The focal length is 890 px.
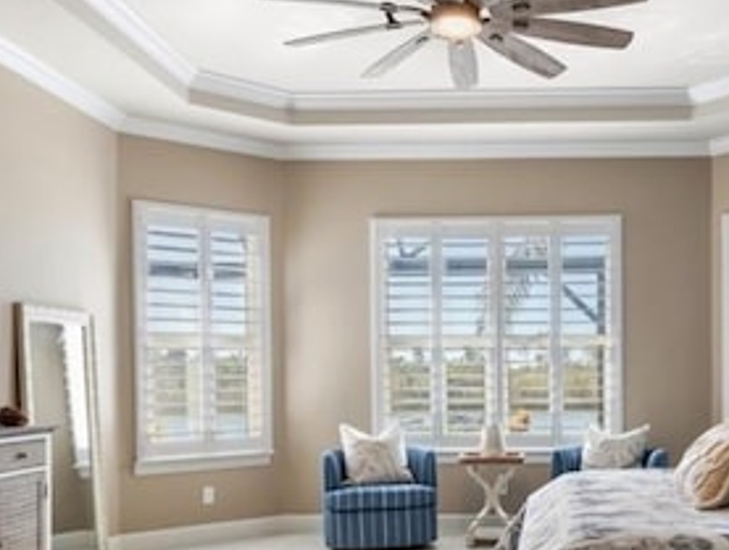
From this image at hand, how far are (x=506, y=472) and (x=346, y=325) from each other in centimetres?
164

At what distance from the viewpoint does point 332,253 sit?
22.6 feet

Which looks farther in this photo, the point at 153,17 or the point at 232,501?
the point at 232,501

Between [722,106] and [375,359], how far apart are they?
3.04 meters

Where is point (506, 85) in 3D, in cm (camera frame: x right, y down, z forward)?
(96, -123, 596)

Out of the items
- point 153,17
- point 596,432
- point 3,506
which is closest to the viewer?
point 3,506

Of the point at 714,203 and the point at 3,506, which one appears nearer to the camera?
the point at 3,506

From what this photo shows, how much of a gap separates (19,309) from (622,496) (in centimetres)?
350

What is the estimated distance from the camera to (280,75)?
19.7ft

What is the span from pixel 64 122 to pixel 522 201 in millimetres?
3088

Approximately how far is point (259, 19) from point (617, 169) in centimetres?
290

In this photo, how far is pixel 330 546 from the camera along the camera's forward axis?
5808 mm

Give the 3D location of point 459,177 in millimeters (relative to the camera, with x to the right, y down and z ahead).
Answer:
(739, -716, 6790)

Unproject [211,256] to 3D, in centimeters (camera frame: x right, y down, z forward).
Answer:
(-104, -10, 664)

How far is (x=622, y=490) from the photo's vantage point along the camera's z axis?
341 centimetres

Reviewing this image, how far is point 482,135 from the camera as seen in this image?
6.57m

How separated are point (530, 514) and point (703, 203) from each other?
12.2ft

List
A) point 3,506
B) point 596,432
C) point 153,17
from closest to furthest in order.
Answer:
point 3,506, point 153,17, point 596,432

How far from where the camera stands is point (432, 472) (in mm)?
5991

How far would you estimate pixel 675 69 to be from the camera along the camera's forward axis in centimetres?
551

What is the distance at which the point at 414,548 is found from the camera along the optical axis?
19.1ft

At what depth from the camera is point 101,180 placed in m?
6.22

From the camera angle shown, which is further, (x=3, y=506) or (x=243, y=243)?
(x=243, y=243)
